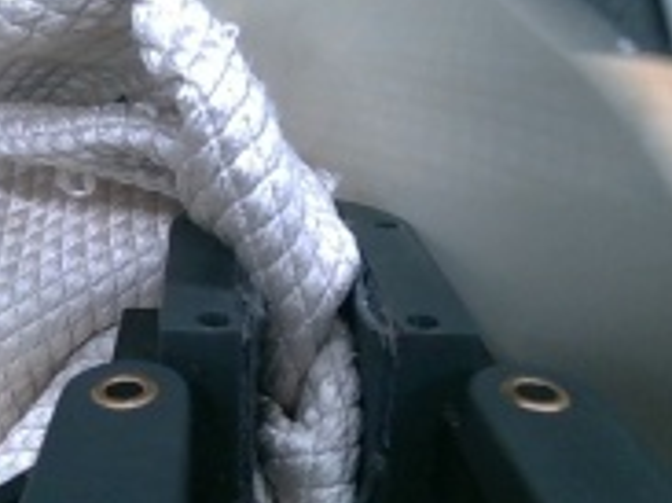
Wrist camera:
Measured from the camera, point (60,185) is 11.0 cm away.
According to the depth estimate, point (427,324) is 8.2 cm from the camera.
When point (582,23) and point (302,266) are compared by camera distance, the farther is point (582,23).
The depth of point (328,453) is 8.5 cm.
